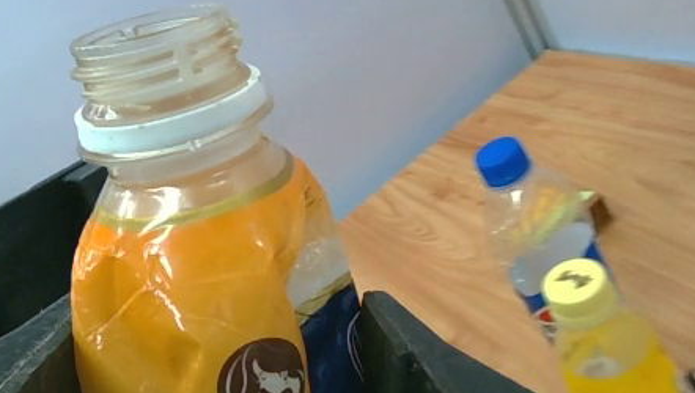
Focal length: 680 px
Tell me how far it is between the point at (525,291) and the orange label located at (205,313). Report lengths in mm. Answer in a sentence.
Answer:
The distance separating the point at (525,291) and the orange label located at (205,313) is roughly 385 millimetres.
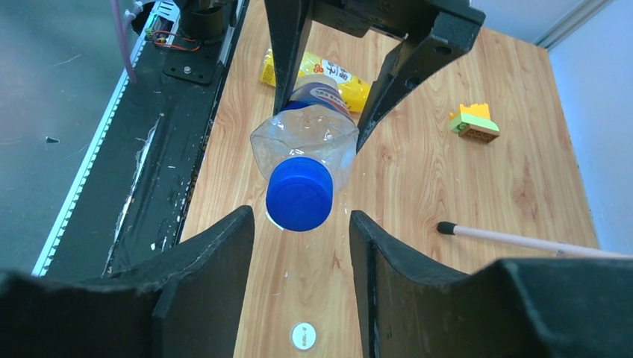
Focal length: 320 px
Tell me how far it is between the point at (231,65) and the blue cap located at (299,193). Report lengths in mm. Answer in a sentence.
Answer:
The distance separating the point at (231,65) and the blue cap located at (299,193) is roughly 437 millimetres.
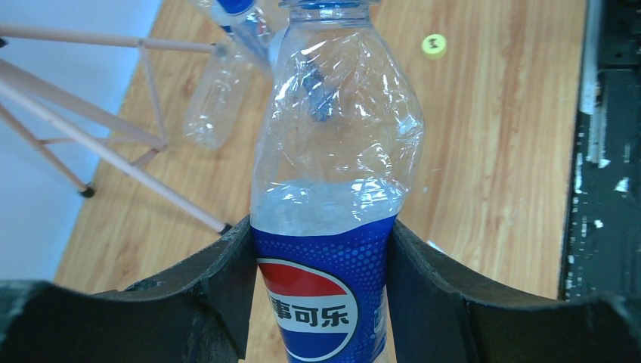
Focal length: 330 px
Tell me how far it is between the point at (360,334) and the label located at (324,302). Report lengths in mm. Answer in a sentence.
Answer:
The distance separating the point at (360,334) and the label located at (324,302) is roughly 24 millimetres.
